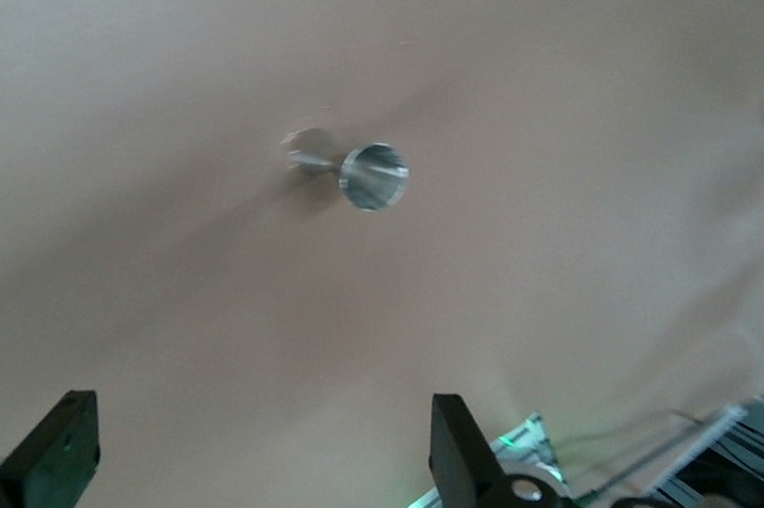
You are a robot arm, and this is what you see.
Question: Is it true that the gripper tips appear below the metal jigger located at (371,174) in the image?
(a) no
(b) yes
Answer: b

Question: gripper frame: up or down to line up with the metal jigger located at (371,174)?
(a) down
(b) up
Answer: b

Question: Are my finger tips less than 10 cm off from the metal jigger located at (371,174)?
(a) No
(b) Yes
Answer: a

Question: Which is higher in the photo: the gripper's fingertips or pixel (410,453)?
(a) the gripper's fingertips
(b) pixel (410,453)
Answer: a

